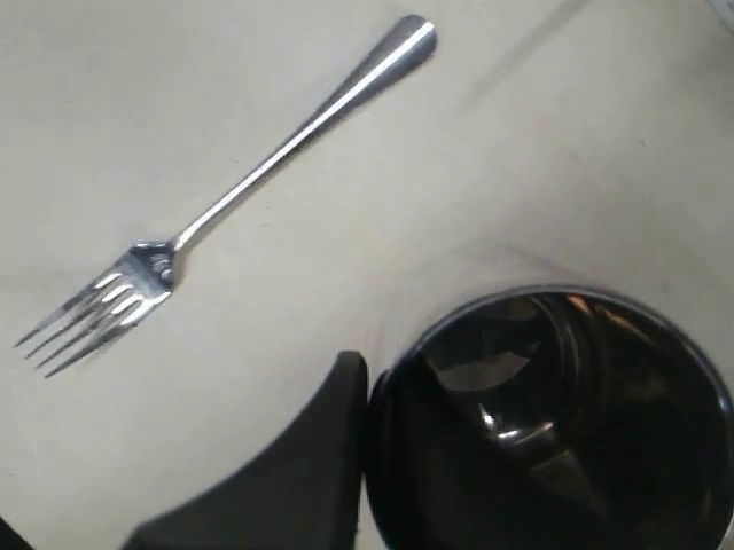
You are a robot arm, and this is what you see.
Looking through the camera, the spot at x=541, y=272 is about 22 cm away.
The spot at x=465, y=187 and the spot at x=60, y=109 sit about 17 cm from each other.
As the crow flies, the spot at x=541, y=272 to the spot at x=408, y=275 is 5 cm.
